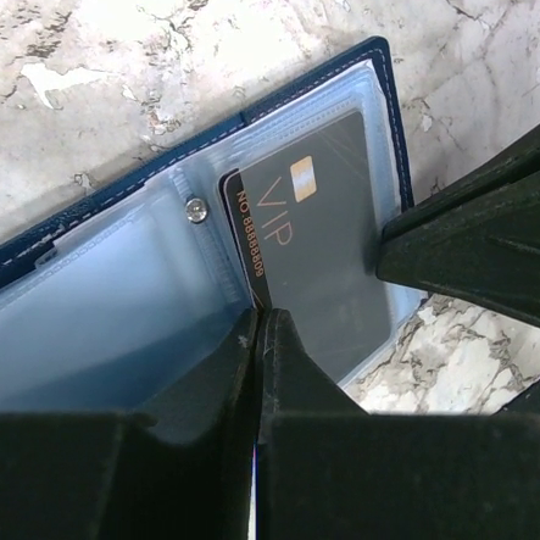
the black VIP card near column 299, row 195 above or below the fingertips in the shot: Above.
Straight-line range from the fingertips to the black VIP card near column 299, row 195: 0.04 metres.
